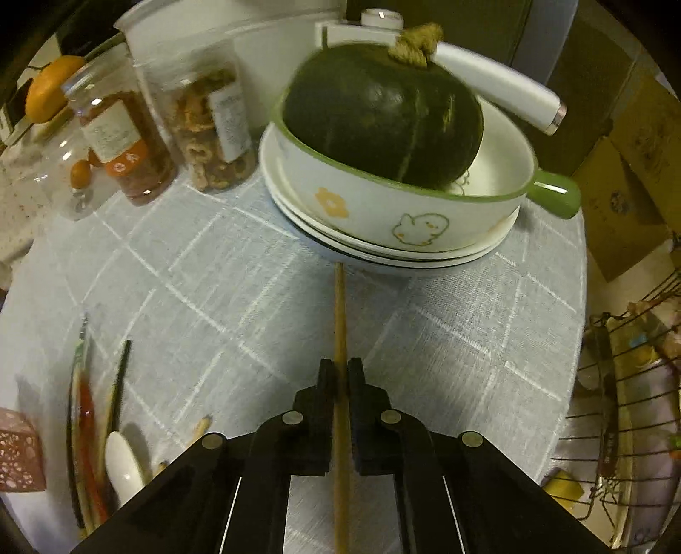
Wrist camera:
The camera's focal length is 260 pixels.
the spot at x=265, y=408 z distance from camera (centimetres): 12.3
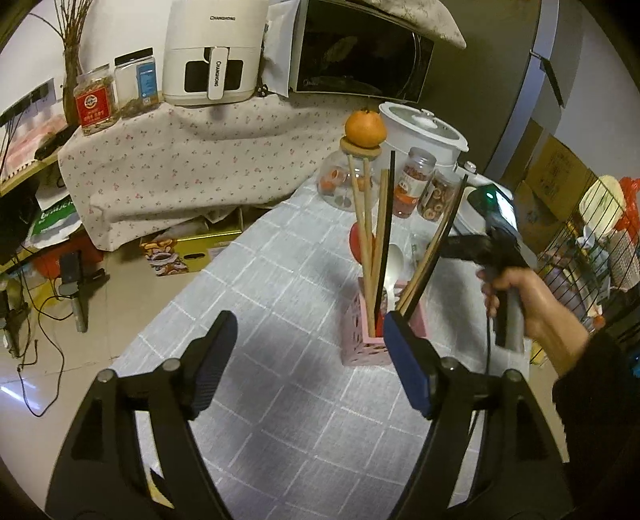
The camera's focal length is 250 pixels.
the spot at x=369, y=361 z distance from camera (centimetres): 27.5
